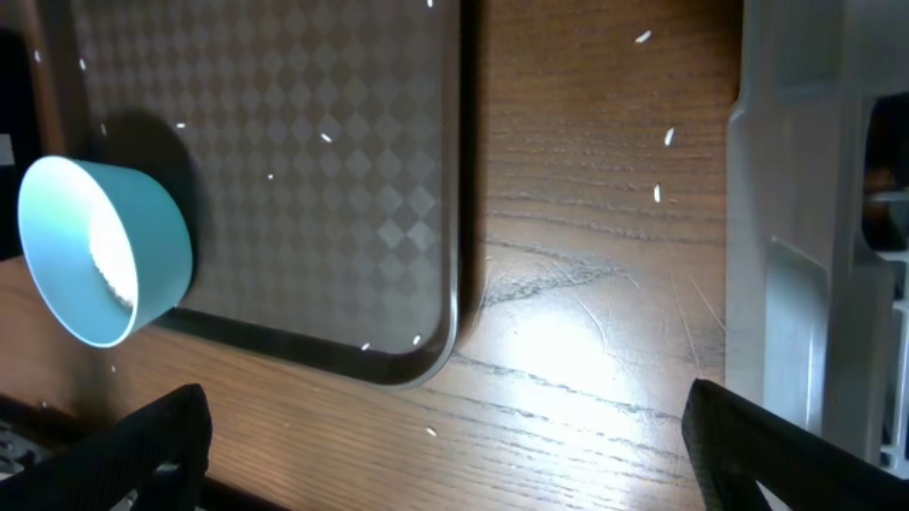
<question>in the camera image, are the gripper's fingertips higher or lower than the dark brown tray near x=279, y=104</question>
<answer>lower</answer>
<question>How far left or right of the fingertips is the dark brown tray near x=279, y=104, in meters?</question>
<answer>left 0.094 m</answer>
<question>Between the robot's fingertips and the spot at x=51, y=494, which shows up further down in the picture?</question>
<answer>the spot at x=51, y=494</answer>
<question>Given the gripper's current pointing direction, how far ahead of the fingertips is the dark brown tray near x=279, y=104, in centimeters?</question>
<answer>about 18.7 cm</answer>
